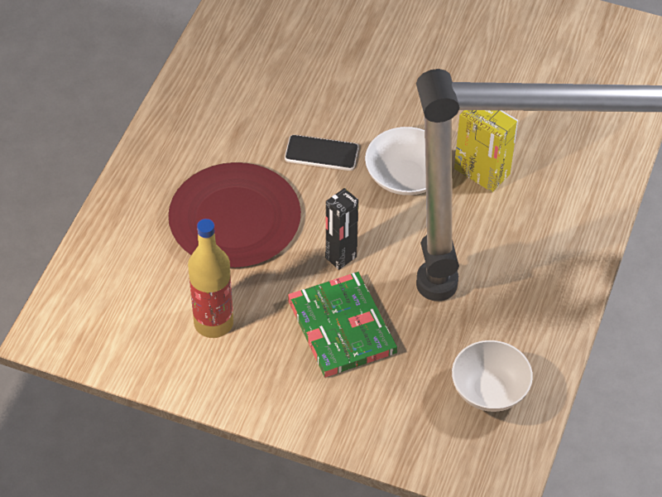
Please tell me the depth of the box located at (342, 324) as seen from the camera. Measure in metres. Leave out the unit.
3.28
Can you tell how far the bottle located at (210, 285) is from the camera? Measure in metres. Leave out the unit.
3.15
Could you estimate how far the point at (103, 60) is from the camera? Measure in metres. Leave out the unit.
4.63
